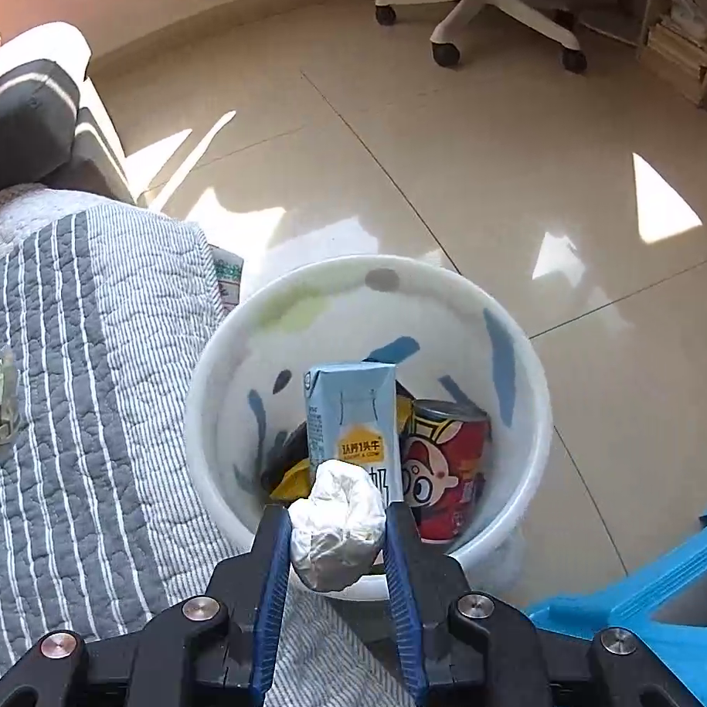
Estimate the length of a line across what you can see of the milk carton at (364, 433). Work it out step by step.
True span ≈ 5.1 cm
Endpoints: (308, 437), (396, 431)
Apparent span = √((396 - 308)² + (437 - 431)²) = 88 px
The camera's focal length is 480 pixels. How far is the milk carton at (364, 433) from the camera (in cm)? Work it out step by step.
Depth = focal length × true span / apparent span = 480 × 5.1 / 88 = 27.8 cm
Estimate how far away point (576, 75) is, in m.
0.82
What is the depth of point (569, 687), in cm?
6.1
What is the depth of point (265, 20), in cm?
111.9
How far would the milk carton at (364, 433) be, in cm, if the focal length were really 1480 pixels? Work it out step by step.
Depth = focal length × true span / apparent span = 1480 × 5.1 / 88 = 85.8 cm
